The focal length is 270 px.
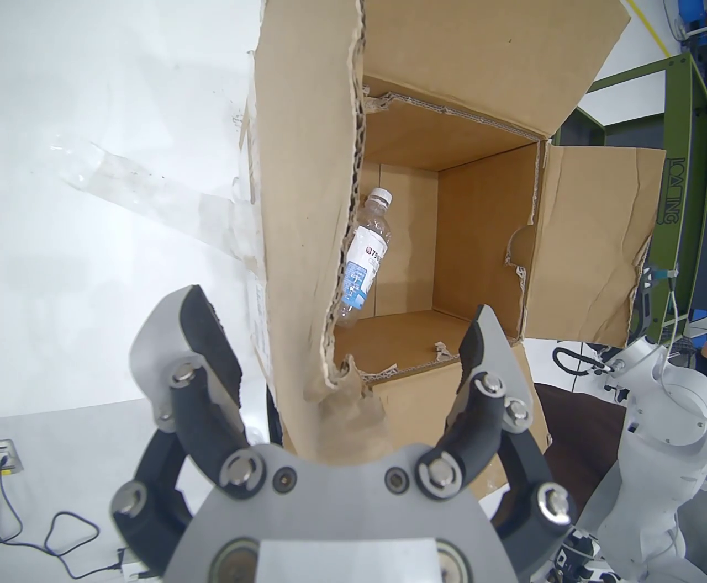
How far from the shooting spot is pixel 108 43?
0.22 meters

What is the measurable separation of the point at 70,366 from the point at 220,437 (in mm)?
321

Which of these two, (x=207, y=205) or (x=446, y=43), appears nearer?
(x=446, y=43)

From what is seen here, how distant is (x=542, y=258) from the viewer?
0.32 metres

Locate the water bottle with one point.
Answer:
(364, 254)

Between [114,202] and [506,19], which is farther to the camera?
[114,202]

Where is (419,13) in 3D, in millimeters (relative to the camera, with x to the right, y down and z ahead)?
(46, -173, 150)

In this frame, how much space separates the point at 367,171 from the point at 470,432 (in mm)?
353

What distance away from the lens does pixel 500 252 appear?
13.61 inches

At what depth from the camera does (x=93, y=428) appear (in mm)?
277

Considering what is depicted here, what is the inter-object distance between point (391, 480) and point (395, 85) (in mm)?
228

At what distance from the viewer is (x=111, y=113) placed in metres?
0.24

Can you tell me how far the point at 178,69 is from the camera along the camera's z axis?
25.3cm

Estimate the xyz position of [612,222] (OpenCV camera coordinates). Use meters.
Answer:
(0.322, -0.085, 0.295)

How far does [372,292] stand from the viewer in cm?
40.1

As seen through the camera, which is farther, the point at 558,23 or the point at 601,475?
the point at 601,475

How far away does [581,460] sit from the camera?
2.131ft

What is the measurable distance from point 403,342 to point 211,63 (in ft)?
1.23
